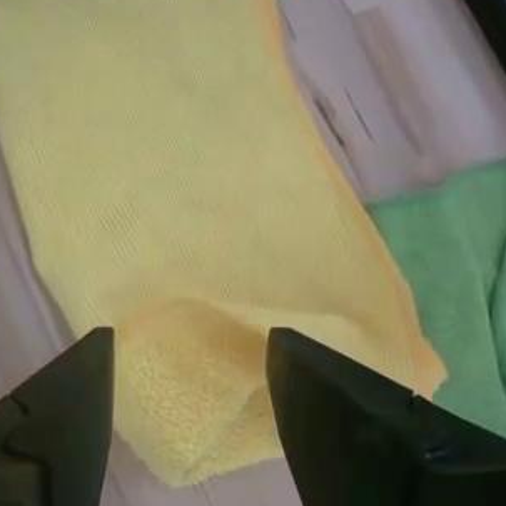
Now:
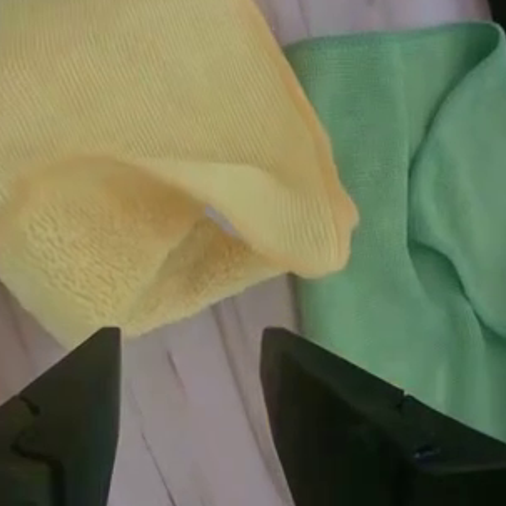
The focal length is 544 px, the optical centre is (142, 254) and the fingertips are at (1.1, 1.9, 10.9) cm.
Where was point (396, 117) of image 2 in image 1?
[465, 260]
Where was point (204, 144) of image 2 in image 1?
[291, 295]
